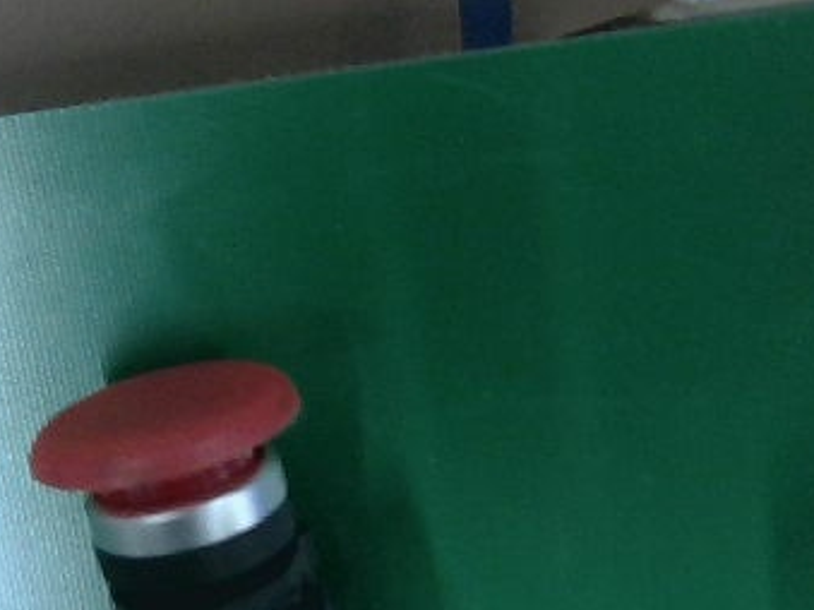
The true length of the red-capped button at (171, 435), not its pixel size, is four centimetres.
